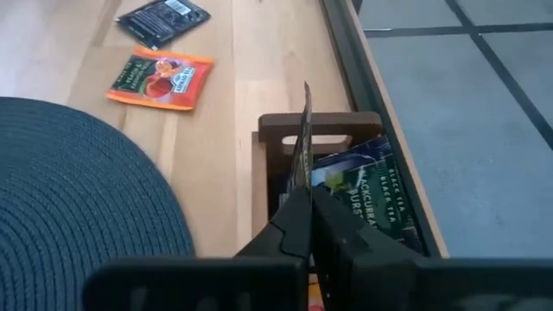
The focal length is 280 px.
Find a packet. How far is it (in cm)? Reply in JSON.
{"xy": [160, 81], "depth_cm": 24.5}
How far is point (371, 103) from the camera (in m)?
0.222
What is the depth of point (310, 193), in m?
0.093
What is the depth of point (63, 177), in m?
0.194
